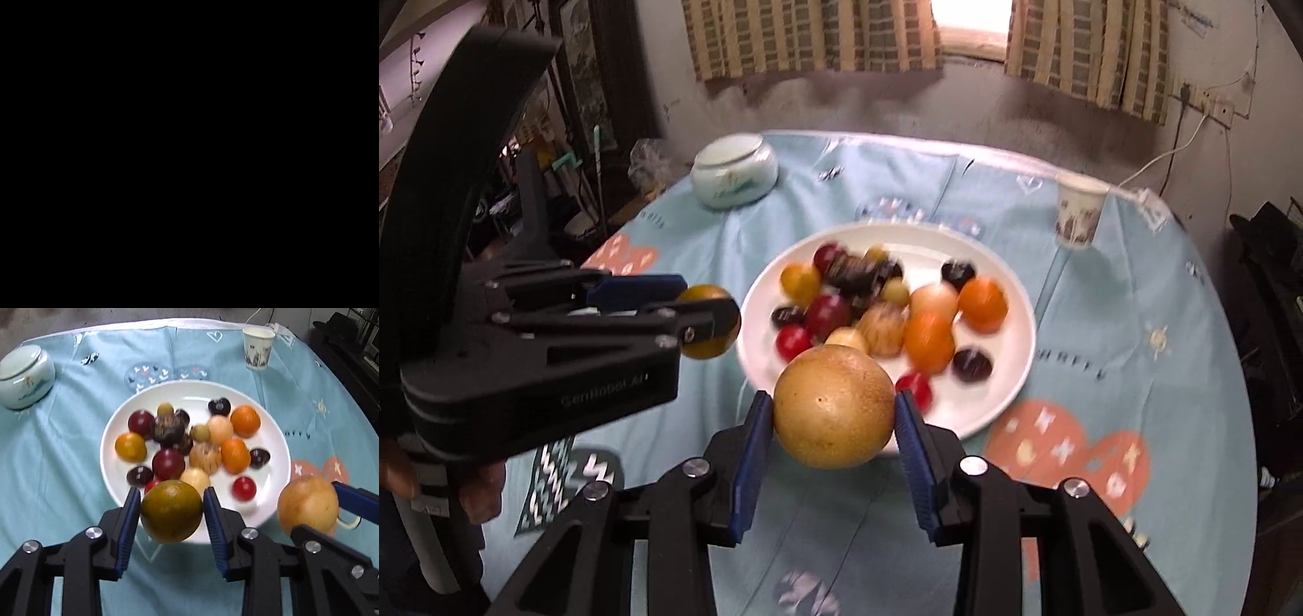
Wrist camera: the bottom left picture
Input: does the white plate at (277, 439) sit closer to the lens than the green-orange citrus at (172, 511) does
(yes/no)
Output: No.
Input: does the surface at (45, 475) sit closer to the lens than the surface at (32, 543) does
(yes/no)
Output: No.
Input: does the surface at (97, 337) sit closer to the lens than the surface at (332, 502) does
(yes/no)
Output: No.
